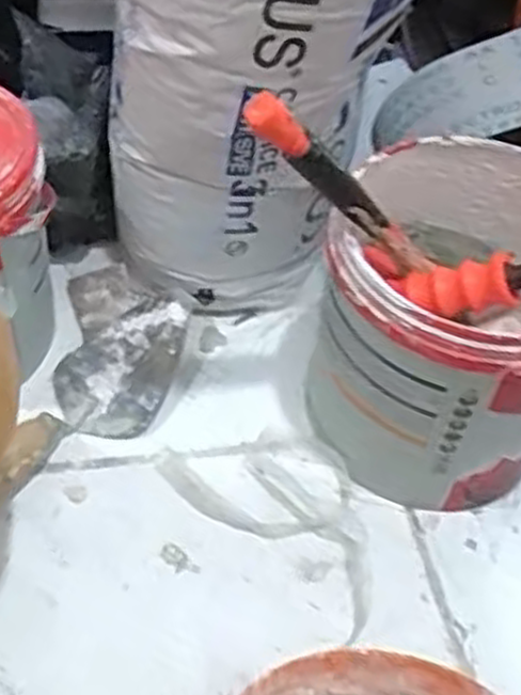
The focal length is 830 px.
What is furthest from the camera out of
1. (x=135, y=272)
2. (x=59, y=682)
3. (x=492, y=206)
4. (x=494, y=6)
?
(x=494, y=6)

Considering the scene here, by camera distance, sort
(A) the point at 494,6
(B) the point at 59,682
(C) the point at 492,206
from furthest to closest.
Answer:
(A) the point at 494,6
(C) the point at 492,206
(B) the point at 59,682

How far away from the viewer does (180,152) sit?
1.880ft

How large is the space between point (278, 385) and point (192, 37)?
288 mm

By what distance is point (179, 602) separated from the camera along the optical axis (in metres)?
0.564

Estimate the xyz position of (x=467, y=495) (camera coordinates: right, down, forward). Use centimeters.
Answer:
(13.5, 9.5, 60.1)

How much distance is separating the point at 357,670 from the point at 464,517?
0.163 metres

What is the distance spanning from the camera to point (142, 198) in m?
0.647

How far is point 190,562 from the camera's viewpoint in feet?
1.897

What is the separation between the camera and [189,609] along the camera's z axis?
0.562m

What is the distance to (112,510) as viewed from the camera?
596 mm

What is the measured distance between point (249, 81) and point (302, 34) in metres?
0.045

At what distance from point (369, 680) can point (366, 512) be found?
5.33 inches

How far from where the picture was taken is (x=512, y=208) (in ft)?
1.997

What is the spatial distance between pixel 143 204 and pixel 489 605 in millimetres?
369

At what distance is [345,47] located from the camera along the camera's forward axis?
521 millimetres

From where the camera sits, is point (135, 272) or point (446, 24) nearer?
point (135, 272)

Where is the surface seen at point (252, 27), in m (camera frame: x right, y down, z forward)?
(-0.004, -0.193, 0.483)

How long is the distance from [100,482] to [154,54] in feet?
0.994

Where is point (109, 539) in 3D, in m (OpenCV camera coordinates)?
(-0.104, 0.128, 0.584)

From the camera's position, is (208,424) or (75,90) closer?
(208,424)

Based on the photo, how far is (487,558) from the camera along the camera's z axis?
60.5 cm

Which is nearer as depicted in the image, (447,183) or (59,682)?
(59,682)
